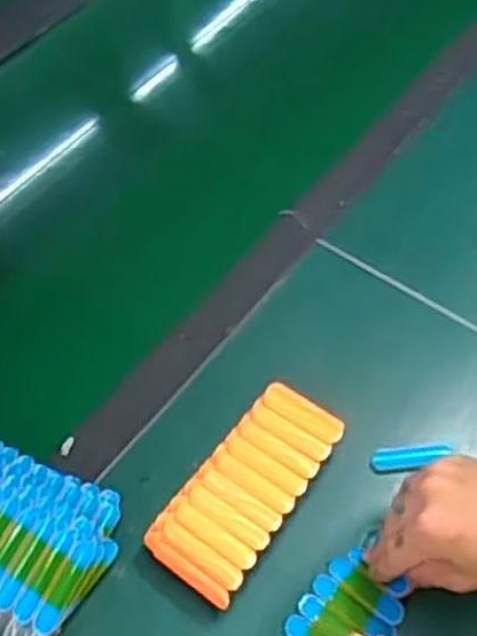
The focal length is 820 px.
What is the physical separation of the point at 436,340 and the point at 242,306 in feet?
0.56

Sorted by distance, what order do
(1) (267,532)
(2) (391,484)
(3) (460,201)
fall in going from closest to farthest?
(1) (267,532)
(2) (391,484)
(3) (460,201)

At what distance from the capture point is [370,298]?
73.6 centimetres

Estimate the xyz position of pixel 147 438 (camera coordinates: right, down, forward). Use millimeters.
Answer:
(-72, 93, 646)

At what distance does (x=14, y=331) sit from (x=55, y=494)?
83.7cm

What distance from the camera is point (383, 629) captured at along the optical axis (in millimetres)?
558

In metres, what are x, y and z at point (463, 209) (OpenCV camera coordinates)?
(0.218, -0.107, 0.805)

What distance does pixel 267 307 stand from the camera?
2.378ft

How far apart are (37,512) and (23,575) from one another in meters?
0.04

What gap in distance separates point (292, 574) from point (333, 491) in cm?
7.1

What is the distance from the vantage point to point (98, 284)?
1.67m

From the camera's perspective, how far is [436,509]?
0.52 metres

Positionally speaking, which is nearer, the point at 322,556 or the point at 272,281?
the point at 322,556

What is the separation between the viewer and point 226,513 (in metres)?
0.58

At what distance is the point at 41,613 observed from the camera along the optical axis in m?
0.56

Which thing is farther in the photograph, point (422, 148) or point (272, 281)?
point (422, 148)

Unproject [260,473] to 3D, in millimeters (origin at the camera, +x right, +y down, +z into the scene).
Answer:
(15, 110, 600)

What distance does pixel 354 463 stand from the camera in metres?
0.65

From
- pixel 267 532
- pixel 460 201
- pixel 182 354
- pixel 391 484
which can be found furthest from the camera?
pixel 460 201

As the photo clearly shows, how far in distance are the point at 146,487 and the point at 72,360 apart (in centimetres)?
90.7

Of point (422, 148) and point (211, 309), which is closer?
point (211, 309)

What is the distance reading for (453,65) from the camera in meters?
0.94

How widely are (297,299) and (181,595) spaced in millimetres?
268
